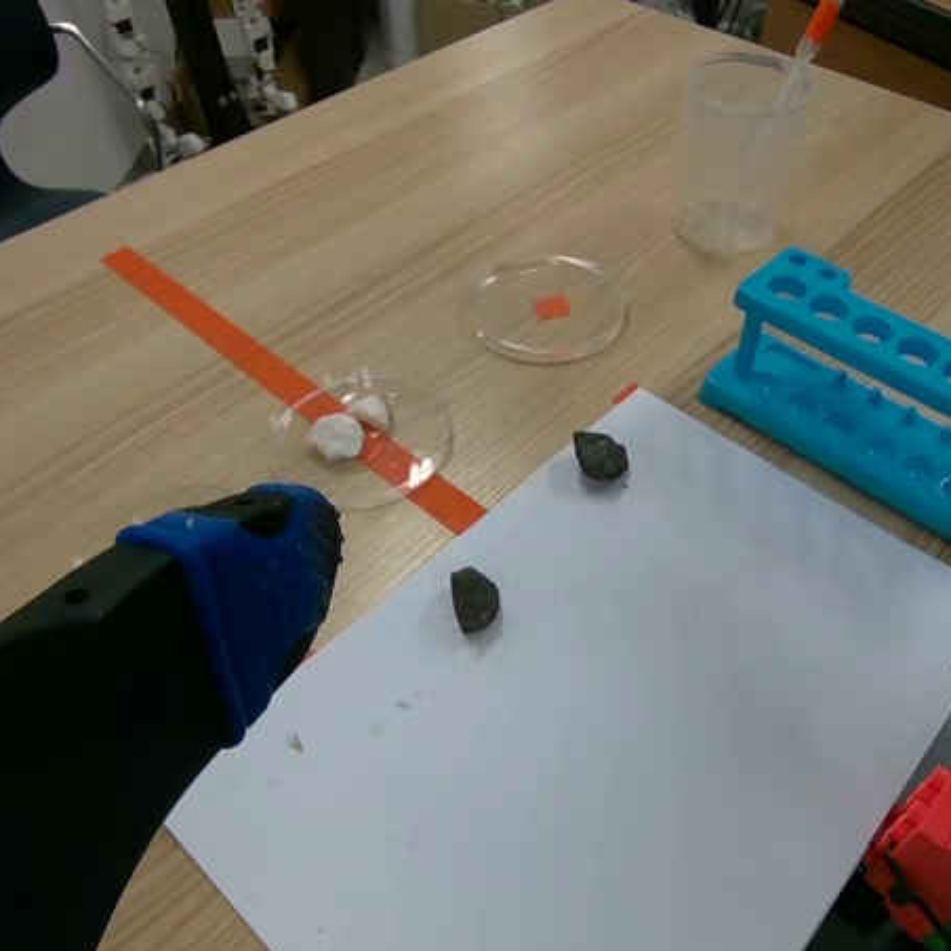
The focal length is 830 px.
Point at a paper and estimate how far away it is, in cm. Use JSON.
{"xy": [634, 779], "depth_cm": 31.2}
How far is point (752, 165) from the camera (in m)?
0.473
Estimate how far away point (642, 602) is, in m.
0.361
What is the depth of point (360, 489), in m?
0.397
